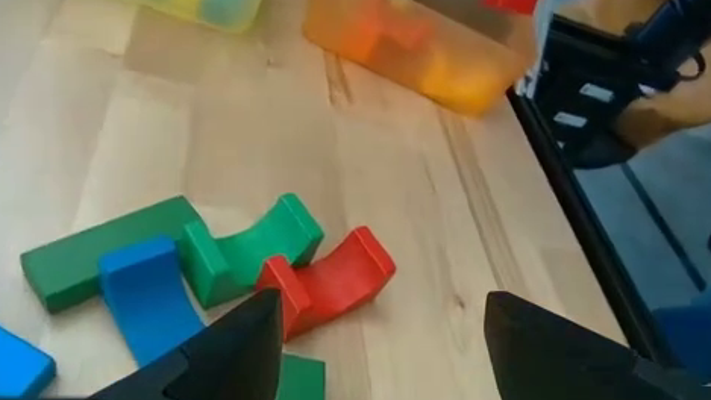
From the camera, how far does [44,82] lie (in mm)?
270

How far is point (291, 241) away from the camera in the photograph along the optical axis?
237 mm

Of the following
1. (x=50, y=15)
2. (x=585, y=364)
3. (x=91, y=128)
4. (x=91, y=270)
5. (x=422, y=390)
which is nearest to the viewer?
(x=585, y=364)

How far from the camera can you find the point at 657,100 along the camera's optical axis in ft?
3.314

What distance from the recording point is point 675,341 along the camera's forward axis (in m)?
0.732

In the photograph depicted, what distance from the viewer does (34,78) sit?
26.9 centimetres

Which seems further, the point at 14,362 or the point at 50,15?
the point at 50,15

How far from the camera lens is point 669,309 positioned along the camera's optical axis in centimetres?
80.2

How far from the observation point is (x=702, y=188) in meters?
2.462

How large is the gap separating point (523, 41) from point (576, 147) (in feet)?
1.017

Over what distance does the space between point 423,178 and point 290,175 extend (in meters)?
0.099

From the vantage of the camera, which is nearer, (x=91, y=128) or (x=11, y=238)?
(x=11, y=238)

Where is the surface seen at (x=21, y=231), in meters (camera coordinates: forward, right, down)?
(0.208, -0.149, 0.014)

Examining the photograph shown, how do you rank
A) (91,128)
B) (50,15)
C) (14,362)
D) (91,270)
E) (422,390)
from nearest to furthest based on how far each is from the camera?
1. (14,362)
2. (91,270)
3. (422,390)
4. (91,128)
5. (50,15)

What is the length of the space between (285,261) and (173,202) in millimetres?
64

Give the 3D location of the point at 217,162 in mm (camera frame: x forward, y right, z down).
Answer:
(280, -80, -21)

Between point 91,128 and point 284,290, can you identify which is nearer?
point 284,290

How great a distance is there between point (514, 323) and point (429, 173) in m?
0.265

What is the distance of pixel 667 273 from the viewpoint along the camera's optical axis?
1.830m

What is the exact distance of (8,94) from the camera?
0.835 ft

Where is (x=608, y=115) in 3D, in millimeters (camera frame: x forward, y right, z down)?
(652, 323, -107)

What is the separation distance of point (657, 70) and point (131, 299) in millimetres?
663

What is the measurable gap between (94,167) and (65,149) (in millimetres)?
18
